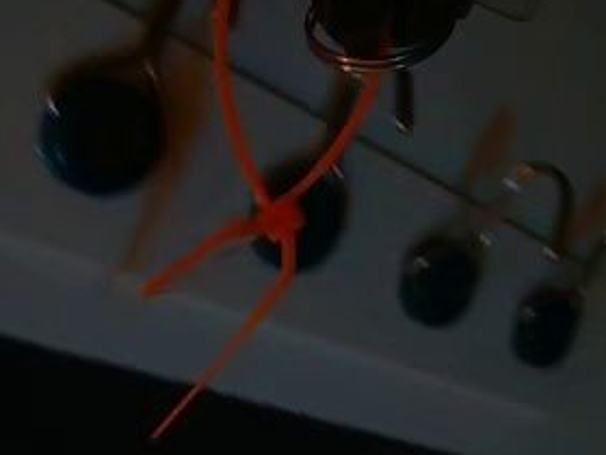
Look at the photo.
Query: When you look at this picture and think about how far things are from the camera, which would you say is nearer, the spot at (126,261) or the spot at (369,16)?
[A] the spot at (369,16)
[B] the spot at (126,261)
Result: A
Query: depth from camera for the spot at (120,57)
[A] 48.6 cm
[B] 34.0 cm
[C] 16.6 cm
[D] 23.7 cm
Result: C
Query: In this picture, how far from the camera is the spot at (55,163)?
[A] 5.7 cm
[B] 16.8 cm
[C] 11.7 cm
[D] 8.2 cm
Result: B
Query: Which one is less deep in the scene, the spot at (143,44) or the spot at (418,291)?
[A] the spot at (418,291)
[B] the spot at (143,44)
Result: B
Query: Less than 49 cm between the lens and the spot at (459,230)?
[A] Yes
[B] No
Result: A
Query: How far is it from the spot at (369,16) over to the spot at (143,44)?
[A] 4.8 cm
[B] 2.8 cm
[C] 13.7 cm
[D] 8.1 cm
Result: D
